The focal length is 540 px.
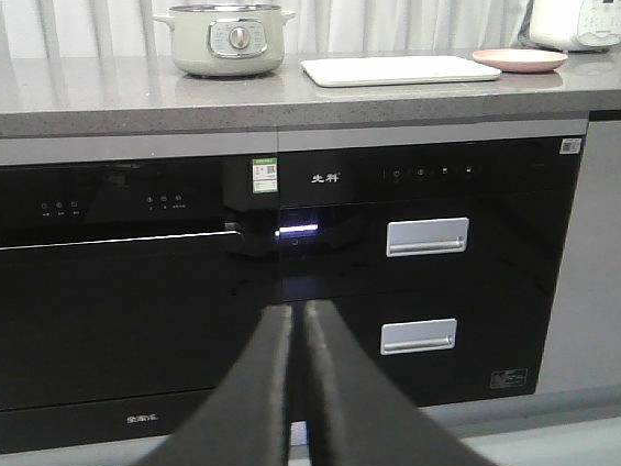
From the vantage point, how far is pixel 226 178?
963 millimetres

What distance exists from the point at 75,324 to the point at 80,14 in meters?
0.831

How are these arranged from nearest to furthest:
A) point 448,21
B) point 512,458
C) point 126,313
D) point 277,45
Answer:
point 126,313 < point 277,45 < point 512,458 < point 448,21

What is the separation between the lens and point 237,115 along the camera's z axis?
90.7cm

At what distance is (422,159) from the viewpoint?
1.013 metres

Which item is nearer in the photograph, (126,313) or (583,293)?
(126,313)

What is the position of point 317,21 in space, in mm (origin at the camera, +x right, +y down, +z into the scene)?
(19, -586, 1472)

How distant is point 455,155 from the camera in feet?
3.348

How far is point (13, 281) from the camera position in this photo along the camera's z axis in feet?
3.153

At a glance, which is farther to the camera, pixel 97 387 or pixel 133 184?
pixel 97 387

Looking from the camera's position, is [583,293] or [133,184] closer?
[133,184]

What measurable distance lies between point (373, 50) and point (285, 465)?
1.578 metres

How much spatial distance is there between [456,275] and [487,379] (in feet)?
0.998

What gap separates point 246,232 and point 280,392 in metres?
0.939

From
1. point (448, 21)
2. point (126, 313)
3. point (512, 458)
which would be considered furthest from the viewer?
point (448, 21)

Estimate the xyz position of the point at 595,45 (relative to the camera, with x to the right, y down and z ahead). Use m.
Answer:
(0.735, -0.486, 1.405)

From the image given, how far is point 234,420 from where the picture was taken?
2.91 inches

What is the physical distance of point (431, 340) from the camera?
120.5cm

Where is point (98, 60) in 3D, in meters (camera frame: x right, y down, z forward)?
(-0.540, -0.439, 1.349)

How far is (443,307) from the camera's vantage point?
1.171 m

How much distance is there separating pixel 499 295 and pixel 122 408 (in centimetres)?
82.4

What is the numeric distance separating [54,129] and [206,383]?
0.590 metres

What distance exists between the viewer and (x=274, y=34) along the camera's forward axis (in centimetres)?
110.7
